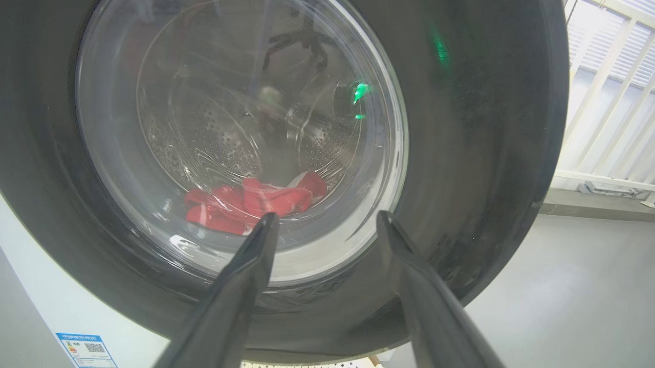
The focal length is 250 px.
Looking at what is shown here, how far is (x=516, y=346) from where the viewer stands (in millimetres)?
607

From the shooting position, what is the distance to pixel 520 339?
2.057 ft

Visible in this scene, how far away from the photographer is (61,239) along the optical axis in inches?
9.60

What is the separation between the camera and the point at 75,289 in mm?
317

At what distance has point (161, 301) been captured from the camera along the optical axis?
0.929 ft

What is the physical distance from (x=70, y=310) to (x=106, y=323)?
0.051m

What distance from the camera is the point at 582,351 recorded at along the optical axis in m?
0.606

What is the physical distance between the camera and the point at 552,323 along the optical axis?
0.683 meters

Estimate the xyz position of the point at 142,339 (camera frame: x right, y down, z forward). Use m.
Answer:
(-0.290, 0.252, 0.378)

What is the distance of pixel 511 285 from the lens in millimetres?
812

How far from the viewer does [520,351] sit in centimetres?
59.5

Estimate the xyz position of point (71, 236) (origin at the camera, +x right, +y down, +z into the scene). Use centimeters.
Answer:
(-26.6, 6.0, 24.8)

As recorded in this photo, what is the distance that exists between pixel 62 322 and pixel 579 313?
49.64 inches

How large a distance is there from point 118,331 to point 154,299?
171 mm

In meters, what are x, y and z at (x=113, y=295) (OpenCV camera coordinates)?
(-0.241, 0.132, 0.273)
